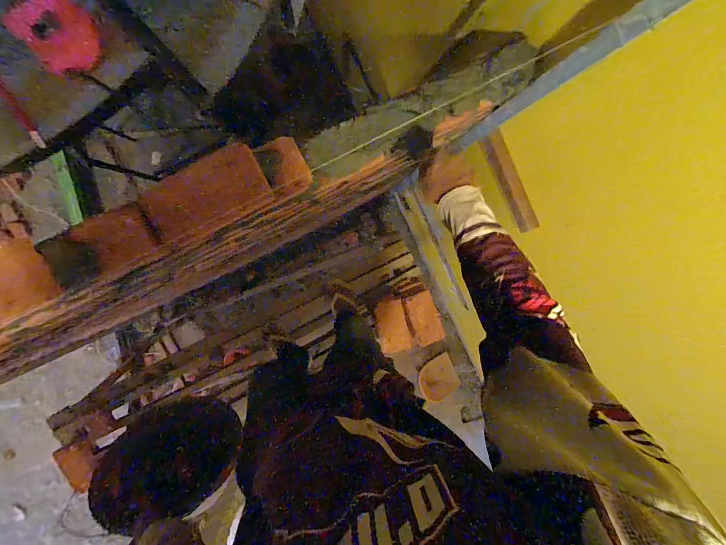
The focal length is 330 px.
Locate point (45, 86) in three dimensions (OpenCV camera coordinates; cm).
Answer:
(-46.2, -27.0, 47.5)

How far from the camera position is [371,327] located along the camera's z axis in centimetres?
126.0

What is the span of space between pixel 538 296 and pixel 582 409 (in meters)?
0.161

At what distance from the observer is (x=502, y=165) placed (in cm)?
98.4

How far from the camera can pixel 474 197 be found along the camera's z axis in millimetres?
464

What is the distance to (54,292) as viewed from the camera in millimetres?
605

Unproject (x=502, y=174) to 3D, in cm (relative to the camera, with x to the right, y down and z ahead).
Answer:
(42.9, -29.9, 100.3)

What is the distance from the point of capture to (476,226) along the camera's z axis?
1.478 ft

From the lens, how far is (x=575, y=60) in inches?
22.88

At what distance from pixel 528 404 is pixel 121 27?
0.794 meters

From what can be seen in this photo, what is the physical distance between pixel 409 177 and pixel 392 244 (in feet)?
0.903

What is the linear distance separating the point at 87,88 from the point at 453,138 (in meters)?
0.930

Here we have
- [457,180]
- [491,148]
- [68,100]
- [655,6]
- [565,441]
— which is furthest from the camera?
[457,180]

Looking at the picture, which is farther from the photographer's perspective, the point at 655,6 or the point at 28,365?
the point at 28,365

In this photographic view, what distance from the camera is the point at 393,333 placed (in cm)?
121.0

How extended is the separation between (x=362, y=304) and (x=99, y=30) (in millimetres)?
1000

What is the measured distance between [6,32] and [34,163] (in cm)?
18.1

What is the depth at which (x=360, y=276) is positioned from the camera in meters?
1.282

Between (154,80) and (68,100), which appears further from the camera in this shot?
(154,80)

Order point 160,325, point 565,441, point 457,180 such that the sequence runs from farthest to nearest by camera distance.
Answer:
1. point 160,325
2. point 457,180
3. point 565,441

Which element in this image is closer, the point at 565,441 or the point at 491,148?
the point at 565,441

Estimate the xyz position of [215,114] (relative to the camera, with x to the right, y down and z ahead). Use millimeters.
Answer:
(-328, -350, 724)

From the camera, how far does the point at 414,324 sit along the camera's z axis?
1.193 meters
